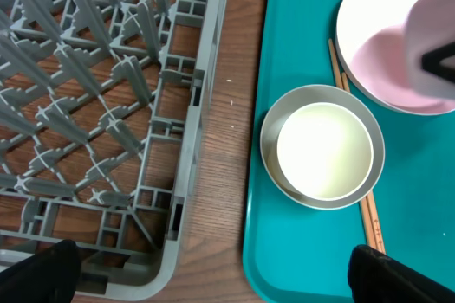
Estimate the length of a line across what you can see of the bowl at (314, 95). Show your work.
Actual size ≈ 11.9 cm
Edge pixels: (276, 101), (367, 192)
Apparent size = √((367 − 276)² + (192 − 101)²) = 129 px
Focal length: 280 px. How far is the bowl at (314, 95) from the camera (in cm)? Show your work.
Depth = focal length × actual size / apparent size = 280 × 11.9 / 129 = 25.8 cm
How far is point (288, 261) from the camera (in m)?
0.288
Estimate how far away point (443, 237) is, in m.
0.304
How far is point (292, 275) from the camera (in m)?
0.285
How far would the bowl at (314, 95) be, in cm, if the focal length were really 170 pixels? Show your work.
Depth = focal length × actual size / apparent size = 170 × 11.9 / 129 = 15.7 cm
